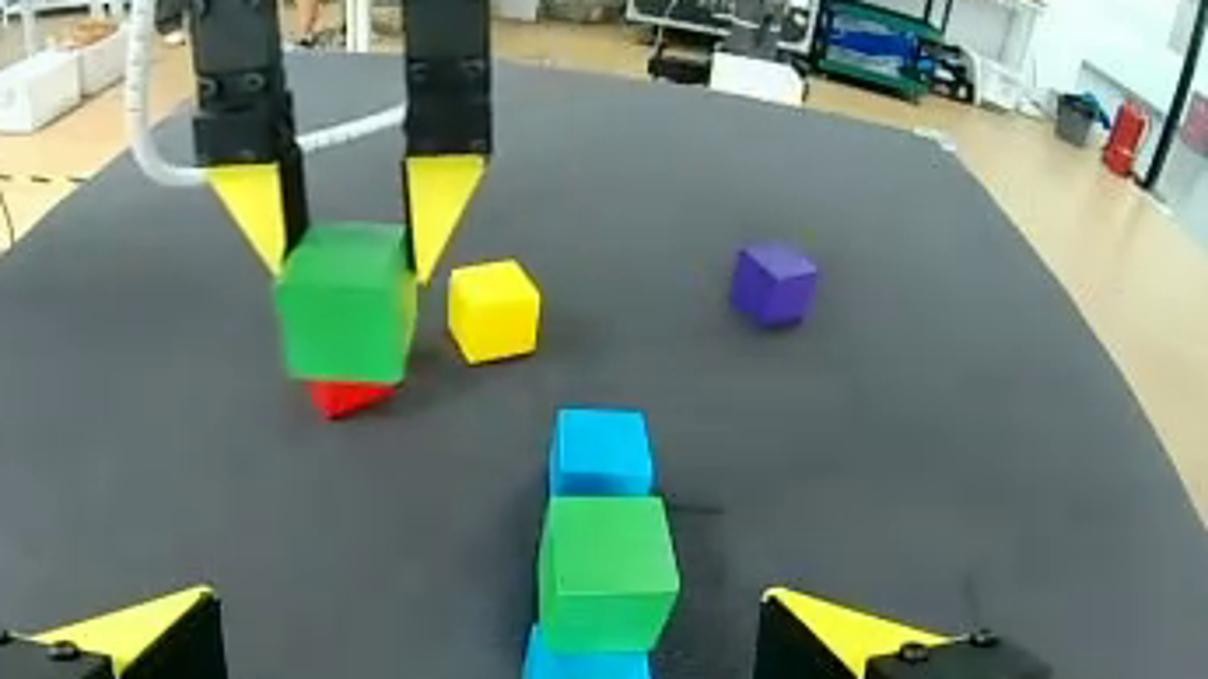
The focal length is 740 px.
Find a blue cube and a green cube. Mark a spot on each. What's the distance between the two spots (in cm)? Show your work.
Blue cube: pixel (600, 453), depth ≈ 23.9 cm
Green cube: pixel (607, 544), depth ≈ 17.4 cm
Offset in the image plane ≈ 1.4 cm
Depth offset = 23.9 − 17.4 = 6.5 cm
Straight-line distance = √(offset in the image plane² + depth offset²) = √(1.4² + 6.5²) = 6.6 cm
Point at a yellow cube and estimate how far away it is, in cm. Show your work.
Location: (488, 299)
Edges: (488, 263), (501, 357)
Span in the image = √((501 − 488)² + (357 − 263)²) = 95 px
Actual span ≈ 4.1 cm
Distance = focal length × actual span ÷ span in the image = 740 × 4.1 ÷ 95 = 31.9 cm
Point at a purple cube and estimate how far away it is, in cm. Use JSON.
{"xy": [779, 278], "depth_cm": 33.5}
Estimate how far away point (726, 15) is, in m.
3.31
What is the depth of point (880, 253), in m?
0.42
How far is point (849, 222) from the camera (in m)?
0.46
